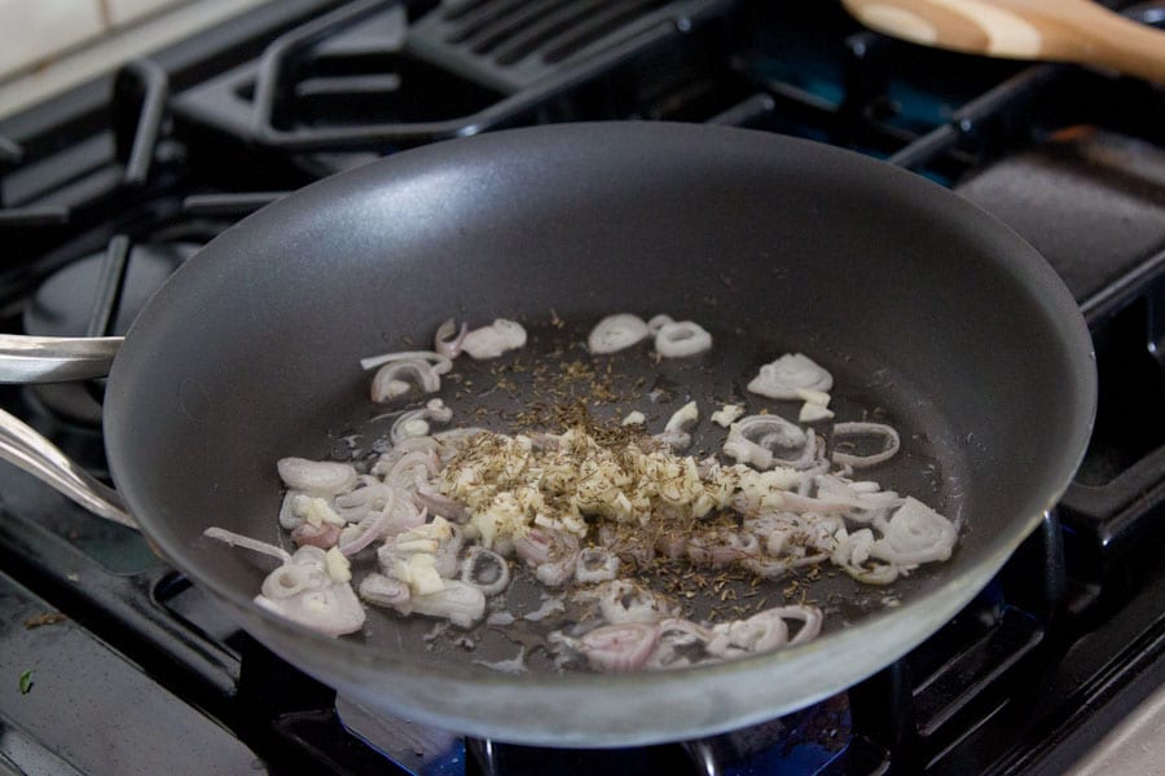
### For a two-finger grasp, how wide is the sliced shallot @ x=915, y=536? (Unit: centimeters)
2.8 cm

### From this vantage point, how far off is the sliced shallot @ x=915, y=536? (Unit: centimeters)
67.7 cm

